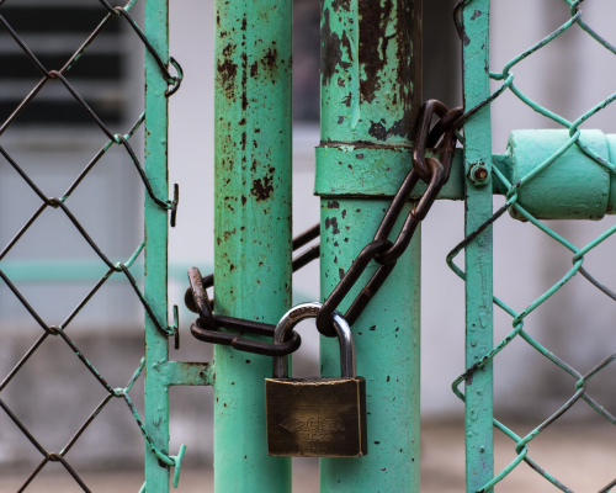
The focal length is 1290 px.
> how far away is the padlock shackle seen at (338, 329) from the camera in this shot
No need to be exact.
65 cm
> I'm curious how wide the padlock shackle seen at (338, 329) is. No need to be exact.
4 cm
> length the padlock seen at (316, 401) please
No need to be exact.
8 cm
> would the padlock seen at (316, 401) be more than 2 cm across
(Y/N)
Y
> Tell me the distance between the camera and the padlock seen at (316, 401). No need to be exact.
66 cm
